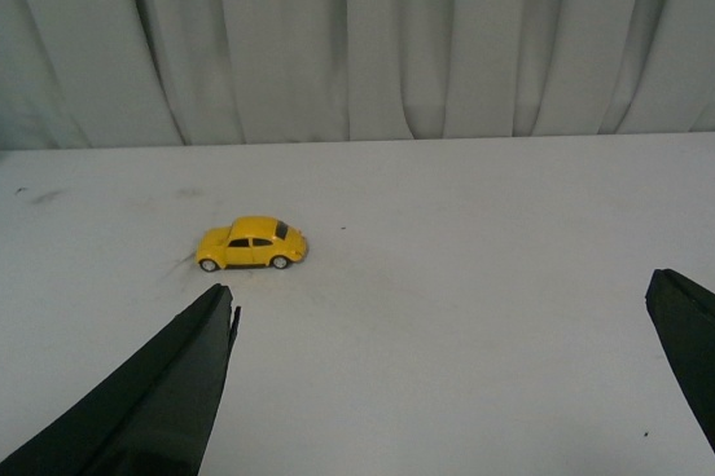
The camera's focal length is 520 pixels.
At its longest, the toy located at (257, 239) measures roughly 99 millimeters.
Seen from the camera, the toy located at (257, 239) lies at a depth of 455 millimeters.
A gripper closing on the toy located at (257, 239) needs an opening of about 45 millimeters.
